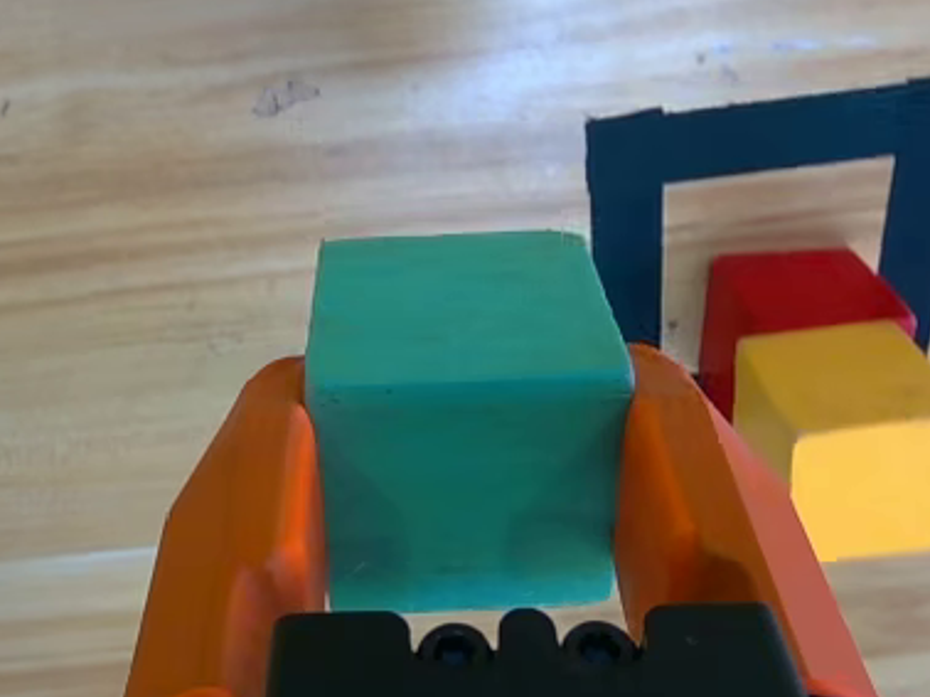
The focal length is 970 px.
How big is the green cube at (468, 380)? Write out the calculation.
True size ≈ 5.4 cm
Edge pixels: (462, 236), (478, 610)
Apparent size = √((478 − 462)² + (610 − 236)²) = 374 px
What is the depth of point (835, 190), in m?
0.263
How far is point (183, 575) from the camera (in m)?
0.099
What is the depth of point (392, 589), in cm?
13.7
